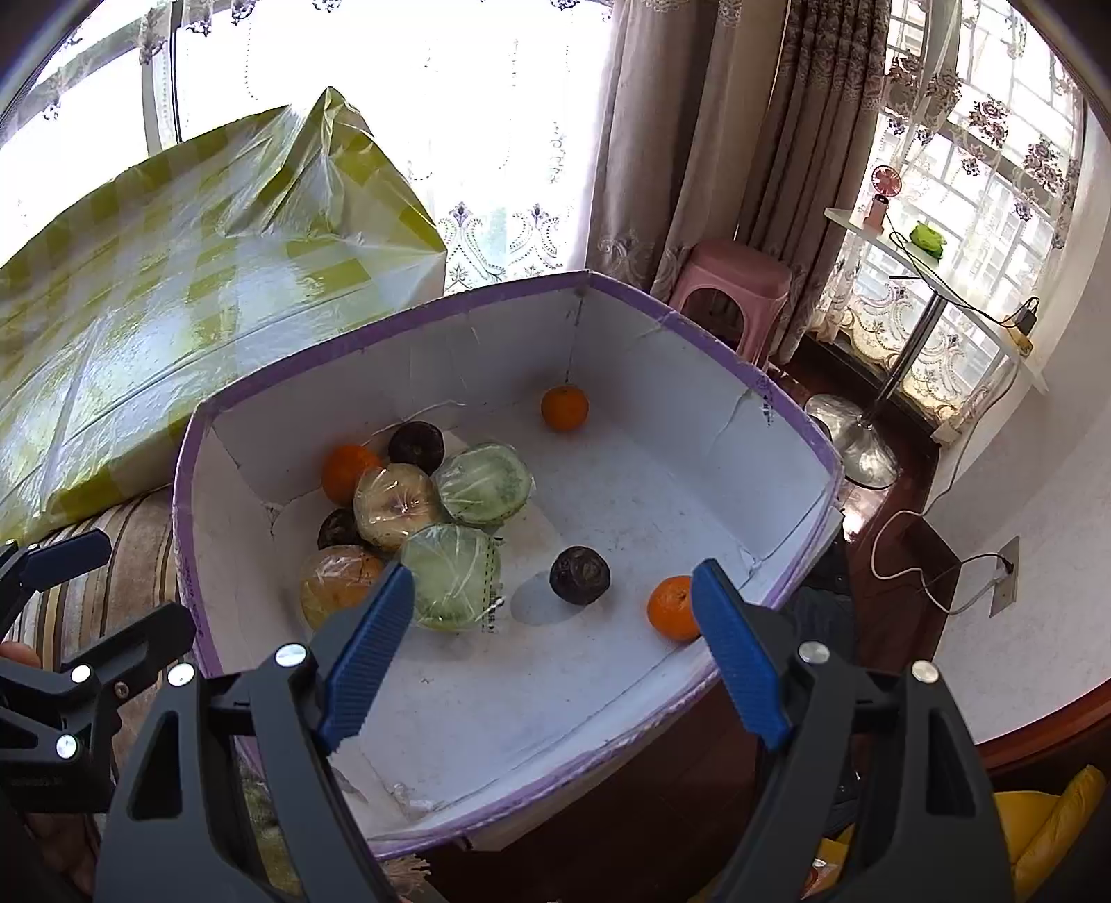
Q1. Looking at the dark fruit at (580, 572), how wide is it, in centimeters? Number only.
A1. 3.6

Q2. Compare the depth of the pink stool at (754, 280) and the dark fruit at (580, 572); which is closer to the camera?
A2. dark fruit

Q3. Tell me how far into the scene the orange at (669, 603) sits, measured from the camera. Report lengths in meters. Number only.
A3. 0.236

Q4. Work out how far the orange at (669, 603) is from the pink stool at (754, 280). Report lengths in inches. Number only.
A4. 39.4

